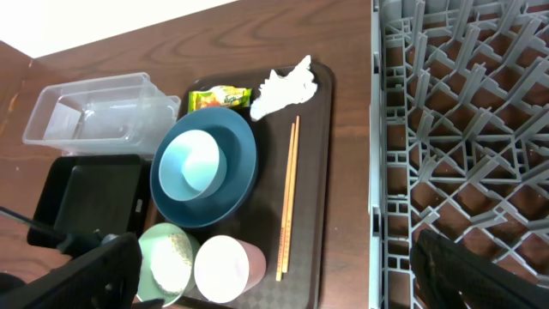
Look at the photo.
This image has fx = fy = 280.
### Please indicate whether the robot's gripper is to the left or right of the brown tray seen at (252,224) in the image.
right

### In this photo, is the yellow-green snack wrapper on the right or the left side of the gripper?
left

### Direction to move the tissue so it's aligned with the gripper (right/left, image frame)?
left

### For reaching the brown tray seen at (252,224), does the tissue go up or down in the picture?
down

